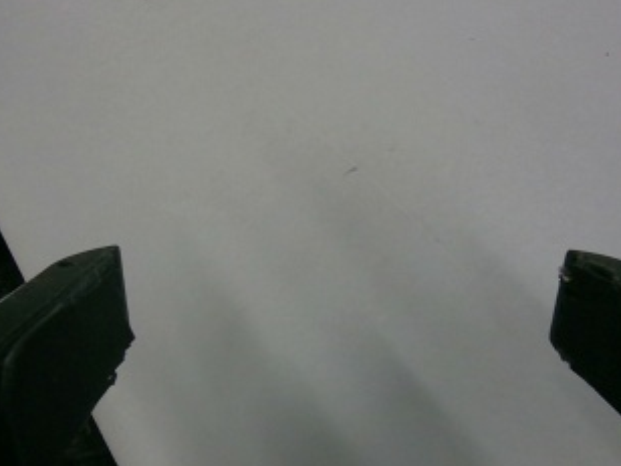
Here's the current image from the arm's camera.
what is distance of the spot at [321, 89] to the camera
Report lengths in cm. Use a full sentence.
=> Relative to the camera, the spot at [321, 89] sits at a depth of 19.3 centimetres.
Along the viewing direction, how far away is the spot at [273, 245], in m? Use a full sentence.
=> Along the camera's viewing axis, the spot at [273, 245] is 0.159 metres out.
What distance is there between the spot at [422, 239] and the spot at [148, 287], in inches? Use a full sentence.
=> Measured point to point, the spot at [422, 239] and the spot at [148, 287] are 3.9 inches apart.
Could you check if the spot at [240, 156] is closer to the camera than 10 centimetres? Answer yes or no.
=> no
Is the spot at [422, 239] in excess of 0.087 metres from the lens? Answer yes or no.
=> yes
